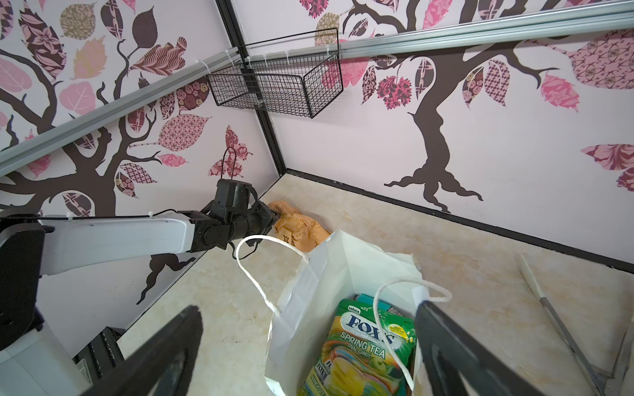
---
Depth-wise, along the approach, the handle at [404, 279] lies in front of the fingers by 16 cm.
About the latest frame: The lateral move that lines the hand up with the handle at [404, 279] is 14 cm right.
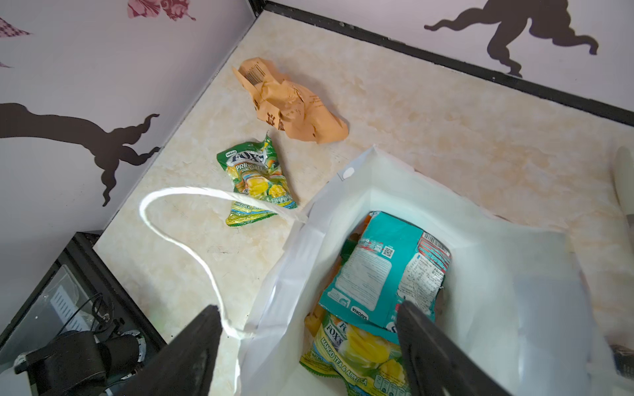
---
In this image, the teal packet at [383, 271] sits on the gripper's right.
